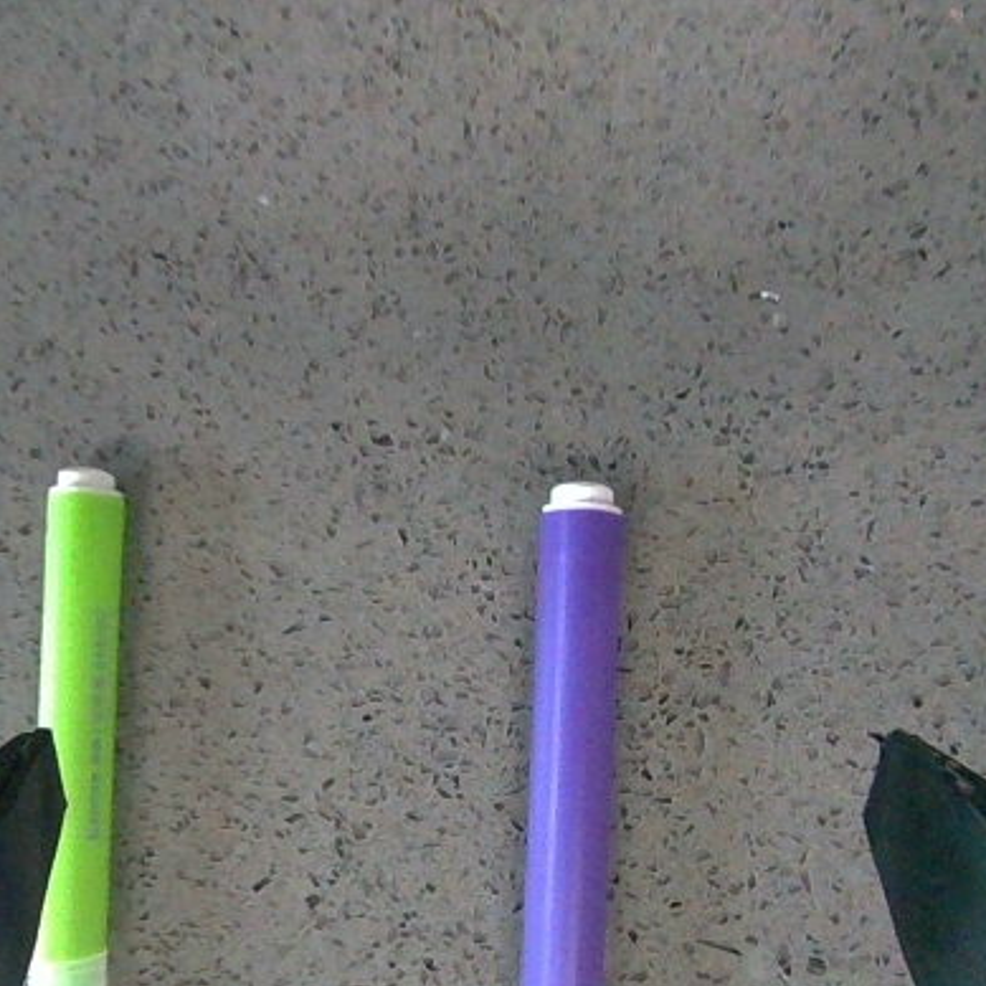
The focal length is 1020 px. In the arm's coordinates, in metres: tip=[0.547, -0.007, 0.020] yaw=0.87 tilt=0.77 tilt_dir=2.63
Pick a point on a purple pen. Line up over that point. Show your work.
Purple pen: pixel (579, 551)
Going straight down, the gripper lands at: (489, 784)
Offset right in the image: about 0.017 m
Offset up in the image: about 0.042 m
Image right, in the arm's axes = (cos(yaw), sin(yaw)) = (cos(0.87), sin(0.87)) = (0.645, 0.764)
Image up, in the arm's axes = (-sin(yaw), cos(yaw)) = (-0.764, 0.645)
Move = offset right * image right + offset up * image up = 0.017 * (0.645, 0.764) + 0.042 * (-0.764, 0.645) = (-0.021, 0.040) m
New position = tip + move = (0.547, -0.007) + (-0.021, 0.040) = (0.526, 0.033) m
Distance to move = sqrt((-0.021)^2 + 0.040^2) = 0.045 m
Lined up before the move (within 0.02 m)? 0.045 >= 0.02, so no
